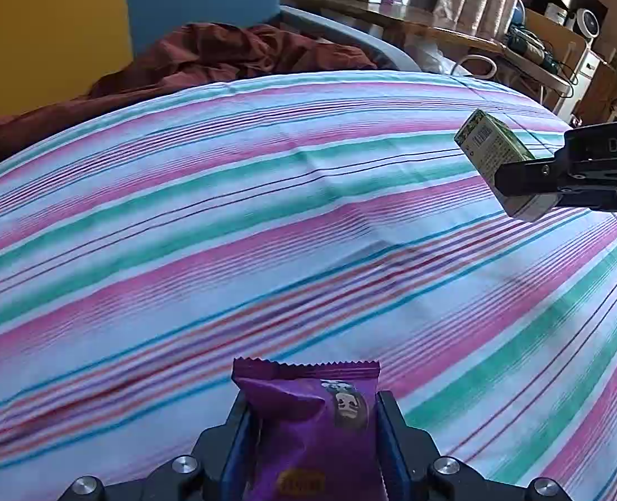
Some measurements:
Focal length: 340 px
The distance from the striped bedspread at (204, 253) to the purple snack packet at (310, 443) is 116 millimeters.
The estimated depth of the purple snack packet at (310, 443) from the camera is 84 millimeters.
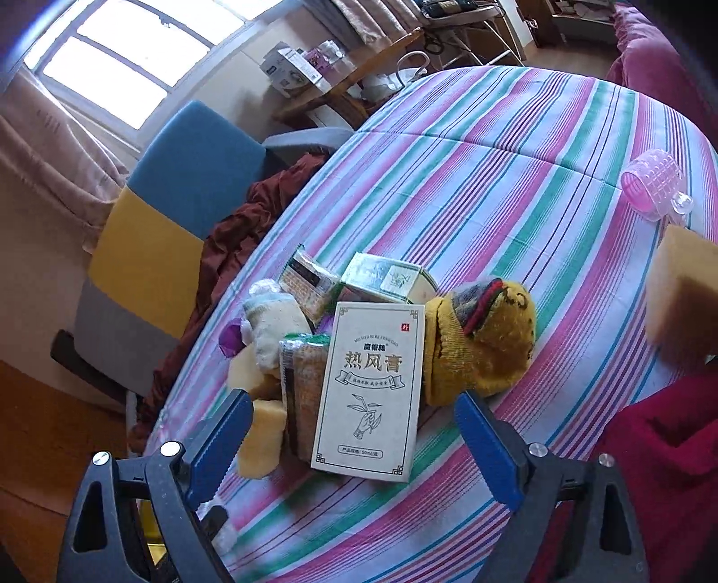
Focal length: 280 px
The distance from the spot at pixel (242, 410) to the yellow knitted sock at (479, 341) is 116 millimeters.
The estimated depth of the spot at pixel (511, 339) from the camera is 122 millimeters.
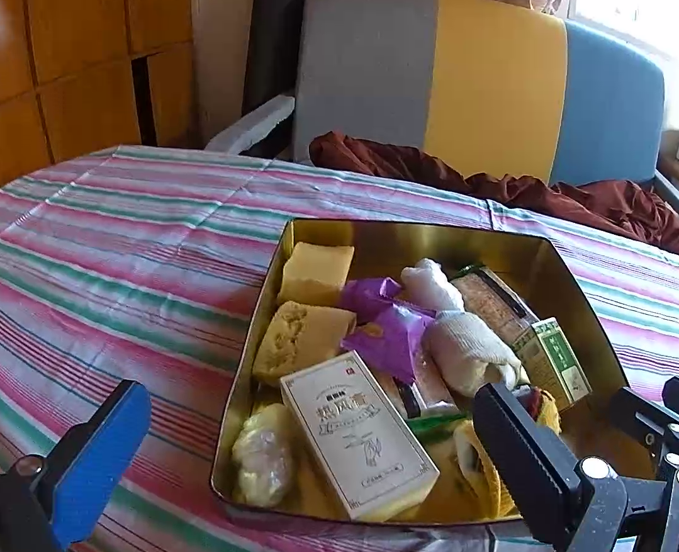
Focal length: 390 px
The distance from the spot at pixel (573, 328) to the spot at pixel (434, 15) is 931 millimeters.
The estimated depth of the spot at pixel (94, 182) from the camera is 554 millimeters.
